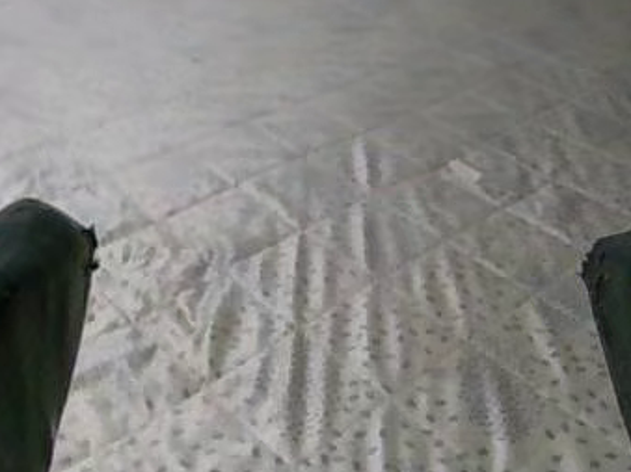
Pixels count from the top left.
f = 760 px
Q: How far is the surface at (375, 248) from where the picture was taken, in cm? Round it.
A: 71 cm
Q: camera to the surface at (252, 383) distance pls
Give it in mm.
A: 573 mm
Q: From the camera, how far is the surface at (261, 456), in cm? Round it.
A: 52 cm
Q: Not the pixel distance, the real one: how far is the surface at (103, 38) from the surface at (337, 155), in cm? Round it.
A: 41 cm
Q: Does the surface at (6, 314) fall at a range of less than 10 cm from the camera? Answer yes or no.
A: yes
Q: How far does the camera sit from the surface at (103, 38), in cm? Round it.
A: 102 cm
